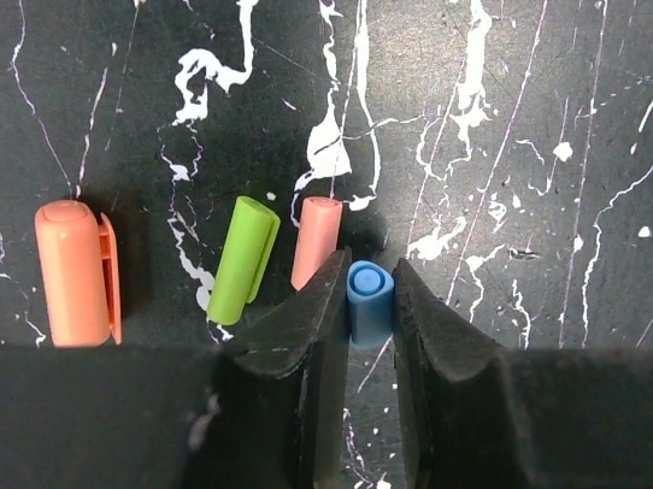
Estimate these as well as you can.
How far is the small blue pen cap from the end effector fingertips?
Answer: 25 mm.
